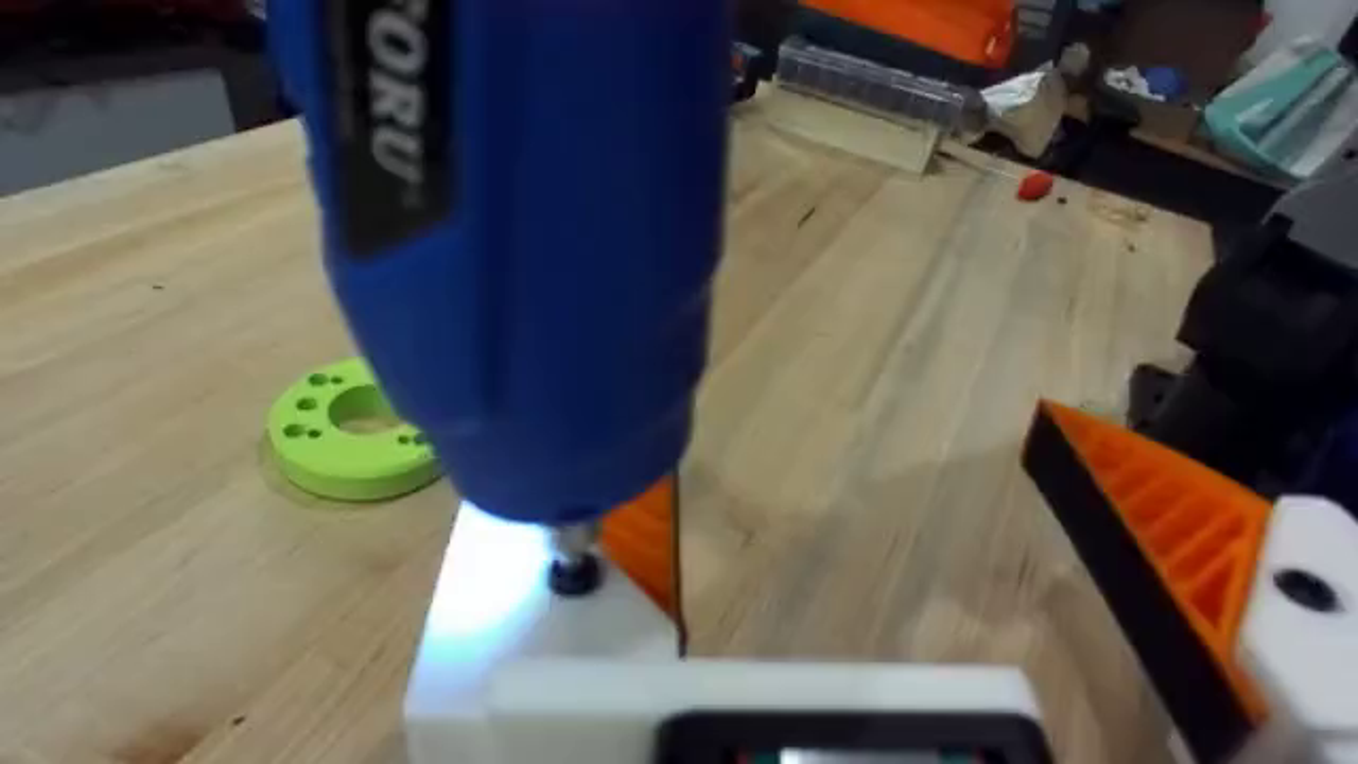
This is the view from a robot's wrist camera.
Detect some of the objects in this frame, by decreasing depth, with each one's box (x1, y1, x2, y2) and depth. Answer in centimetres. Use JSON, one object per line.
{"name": "green plastic ring", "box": [267, 359, 439, 501], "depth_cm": 35.6}
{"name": "blue electric screwdriver", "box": [269, 0, 732, 526], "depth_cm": 6.6}

